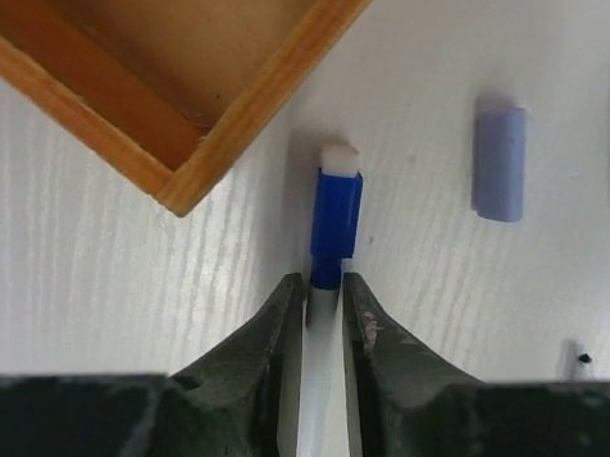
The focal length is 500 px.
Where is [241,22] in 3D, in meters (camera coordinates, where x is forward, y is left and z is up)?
(0.128, 0.016, 0.053)

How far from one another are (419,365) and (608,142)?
0.10 meters

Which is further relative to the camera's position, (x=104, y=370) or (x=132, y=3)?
(x=104, y=370)

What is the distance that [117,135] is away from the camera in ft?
0.30

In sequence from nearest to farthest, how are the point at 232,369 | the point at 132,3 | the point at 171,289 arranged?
the point at 232,369
the point at 132,3
the point at 171,289

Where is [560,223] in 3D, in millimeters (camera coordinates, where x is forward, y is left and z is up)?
(144, -76, 1)

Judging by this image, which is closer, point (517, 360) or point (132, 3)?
point (132, 3)

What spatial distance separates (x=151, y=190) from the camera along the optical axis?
95 millimetres

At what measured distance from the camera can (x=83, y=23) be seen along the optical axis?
129 mm

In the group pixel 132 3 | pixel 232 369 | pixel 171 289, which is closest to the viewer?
pixel 232 369

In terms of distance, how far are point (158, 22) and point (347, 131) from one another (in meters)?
0.06

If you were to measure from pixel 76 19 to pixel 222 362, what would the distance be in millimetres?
99

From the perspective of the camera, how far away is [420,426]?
0.03 m

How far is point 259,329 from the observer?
0.326ft

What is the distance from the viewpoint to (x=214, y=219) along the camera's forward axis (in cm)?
14.6

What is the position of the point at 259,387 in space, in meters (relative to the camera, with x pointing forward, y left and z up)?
(0.073, 0.006, -0.023)

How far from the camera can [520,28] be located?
0.425 feet

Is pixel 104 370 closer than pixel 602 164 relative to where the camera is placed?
No

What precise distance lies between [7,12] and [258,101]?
0.06 meters

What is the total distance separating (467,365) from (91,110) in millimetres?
129

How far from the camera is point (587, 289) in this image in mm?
149

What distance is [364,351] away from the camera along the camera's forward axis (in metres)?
0.09
